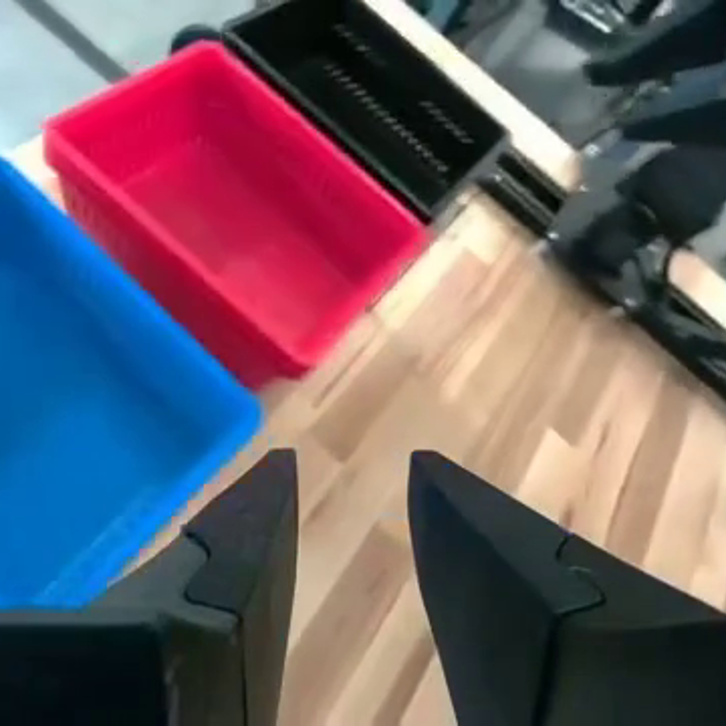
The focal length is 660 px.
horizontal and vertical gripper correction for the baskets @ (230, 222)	0.05 meters to the left, 0.01 meters up
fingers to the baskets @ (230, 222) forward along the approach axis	0.29 meters
